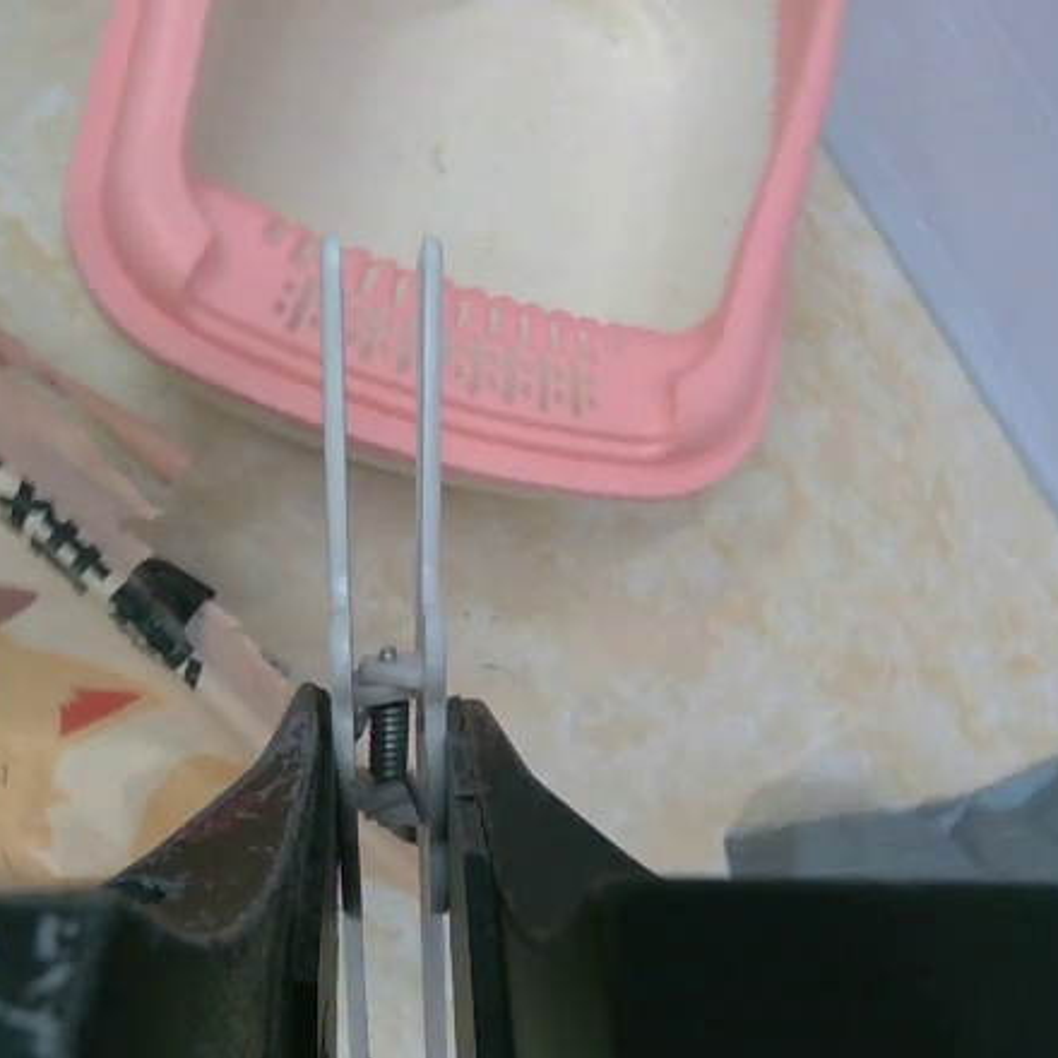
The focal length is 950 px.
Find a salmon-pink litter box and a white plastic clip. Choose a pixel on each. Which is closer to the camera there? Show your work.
Salmon-pink litter box: pixel (604, 157), depth ≈ 48.7 cm
White plastic clip: pixel (378, 686), depth ≈ 13.4 cm
Compare the depths: 13.4 < 48.7
Closer: white plastic clip
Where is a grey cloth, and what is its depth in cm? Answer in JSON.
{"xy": [1051, 823], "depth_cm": 45.1}
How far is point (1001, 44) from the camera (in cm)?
46.6
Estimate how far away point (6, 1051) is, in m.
0.030
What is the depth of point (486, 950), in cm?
6.3
